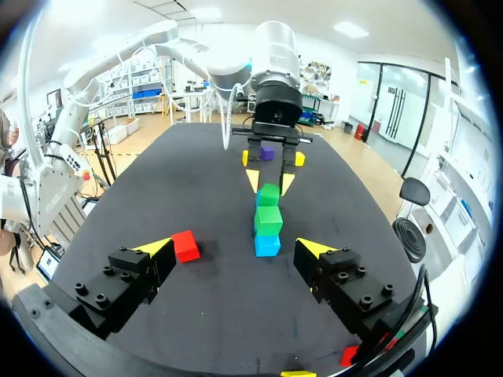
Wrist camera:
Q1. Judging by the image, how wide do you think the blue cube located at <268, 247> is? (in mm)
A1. 33 millimeters

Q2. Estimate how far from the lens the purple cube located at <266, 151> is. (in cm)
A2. 43.8 centimeters

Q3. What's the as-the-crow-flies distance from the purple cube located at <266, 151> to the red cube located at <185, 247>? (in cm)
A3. 32.7 centimeters

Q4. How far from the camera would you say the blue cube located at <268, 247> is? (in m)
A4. 0.208 meters

